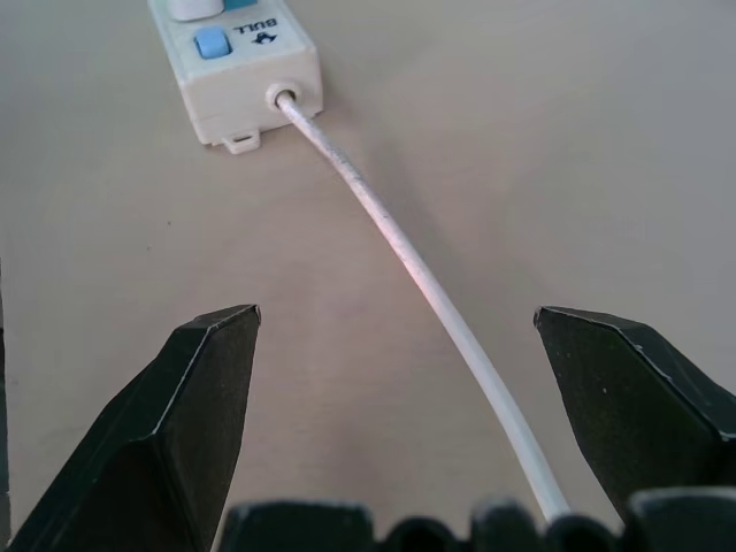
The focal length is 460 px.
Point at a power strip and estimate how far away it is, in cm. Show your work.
Location: (234, 58)
Edge pixels: (178, 83), (307, 36)
Size in pixels = sqrt((307 - 178)^2 + (83 - 36)^2) = 137 px
Actual size ≈ 5.5 cm
Distance from the camera = focal length * actual size / size in pixels = 460 * 5.5 / 137 = 18.5 cm
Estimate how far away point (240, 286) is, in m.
0.158
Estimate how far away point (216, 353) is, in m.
0.075
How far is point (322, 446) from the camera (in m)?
0.121
